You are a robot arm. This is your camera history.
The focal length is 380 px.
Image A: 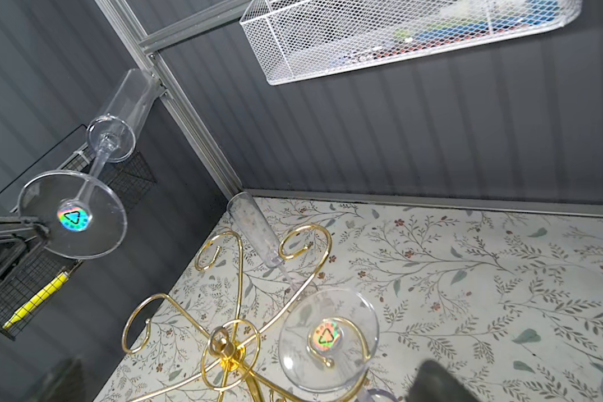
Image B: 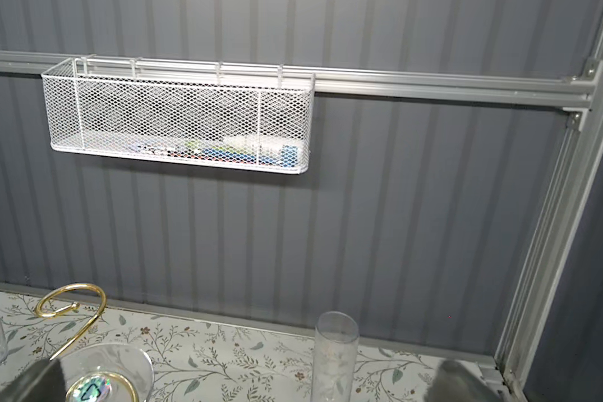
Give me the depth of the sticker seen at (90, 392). approx. 21.9 centimeters
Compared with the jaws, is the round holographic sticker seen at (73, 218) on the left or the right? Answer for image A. left
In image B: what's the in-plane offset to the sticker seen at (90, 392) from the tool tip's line 9.0 centimeters left, then 12.1 centimeters down
